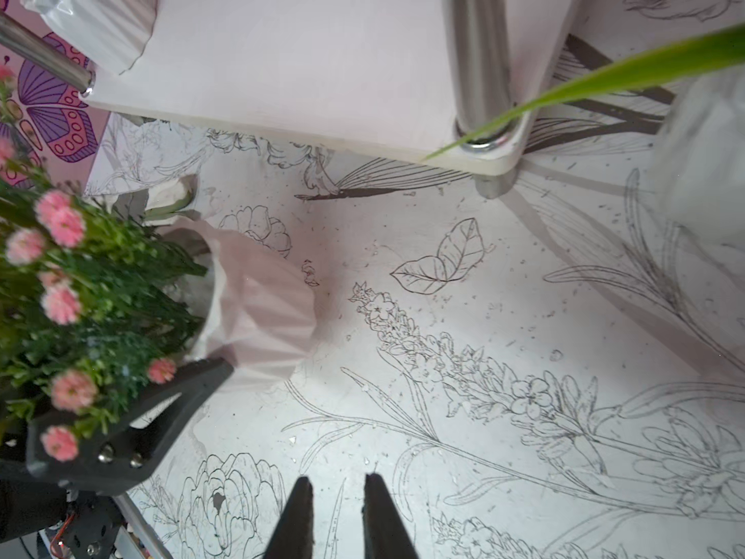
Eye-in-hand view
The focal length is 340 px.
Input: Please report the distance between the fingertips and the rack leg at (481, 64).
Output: About 148 mm.
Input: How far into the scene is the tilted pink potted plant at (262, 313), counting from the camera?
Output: About 187 mm.
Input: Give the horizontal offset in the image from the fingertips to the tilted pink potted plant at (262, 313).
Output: Left 41 mm.
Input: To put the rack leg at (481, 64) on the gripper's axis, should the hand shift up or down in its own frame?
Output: Up.
